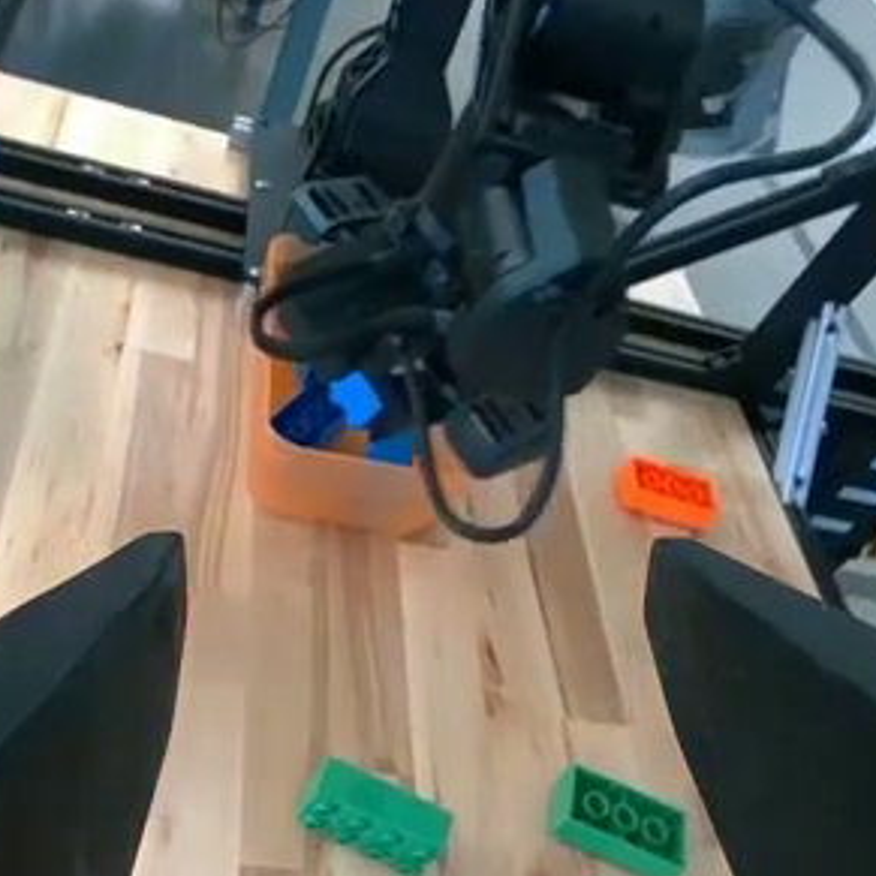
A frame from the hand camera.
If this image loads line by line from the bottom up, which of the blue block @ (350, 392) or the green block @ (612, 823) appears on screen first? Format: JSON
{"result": "the green block"}
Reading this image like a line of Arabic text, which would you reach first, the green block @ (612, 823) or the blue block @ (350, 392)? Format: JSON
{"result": "the green block"}
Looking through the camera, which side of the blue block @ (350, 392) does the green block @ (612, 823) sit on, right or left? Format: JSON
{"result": "right"}
